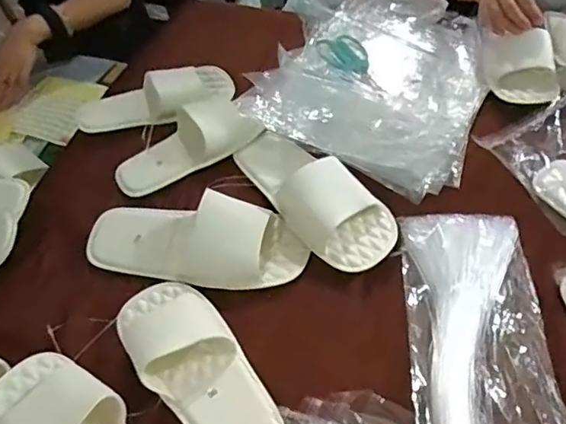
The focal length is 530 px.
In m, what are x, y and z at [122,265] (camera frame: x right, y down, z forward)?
(-0.199, 0.066, 0.673)

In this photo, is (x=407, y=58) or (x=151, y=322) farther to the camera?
(x=407, y=58)

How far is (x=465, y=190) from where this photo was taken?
688mm

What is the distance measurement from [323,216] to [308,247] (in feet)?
0.158

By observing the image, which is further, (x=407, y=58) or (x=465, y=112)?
(x=407, y=58)

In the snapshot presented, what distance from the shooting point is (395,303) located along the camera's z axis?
599 millimetres

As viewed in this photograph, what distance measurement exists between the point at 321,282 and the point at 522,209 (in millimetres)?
271

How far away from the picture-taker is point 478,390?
513 millimetres

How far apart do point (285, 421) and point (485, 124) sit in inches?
19.78

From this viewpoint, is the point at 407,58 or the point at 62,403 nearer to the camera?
the point at 62,403

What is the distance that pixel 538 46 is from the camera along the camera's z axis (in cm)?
76.5

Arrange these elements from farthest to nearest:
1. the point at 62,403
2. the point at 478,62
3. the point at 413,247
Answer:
the point at 478,62 > the point at 413,247 > the point at 62,403

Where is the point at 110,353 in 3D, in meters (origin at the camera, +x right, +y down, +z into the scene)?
(-0.185, 0.153, 0.586)

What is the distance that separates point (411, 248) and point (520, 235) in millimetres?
137

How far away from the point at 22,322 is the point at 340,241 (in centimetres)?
40.3

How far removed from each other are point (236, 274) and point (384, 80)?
406mm

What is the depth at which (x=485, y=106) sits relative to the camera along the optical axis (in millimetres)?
771

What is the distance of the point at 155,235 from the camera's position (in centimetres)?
68.3

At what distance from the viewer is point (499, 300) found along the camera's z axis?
0.568 metres

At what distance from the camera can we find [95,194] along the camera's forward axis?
76.4cm

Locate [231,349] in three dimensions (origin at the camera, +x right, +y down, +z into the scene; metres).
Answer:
(-0.056, 0.150, 0.584)

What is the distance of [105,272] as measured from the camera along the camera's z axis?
67.3cm

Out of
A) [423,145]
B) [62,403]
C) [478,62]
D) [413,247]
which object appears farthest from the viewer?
[478,62]
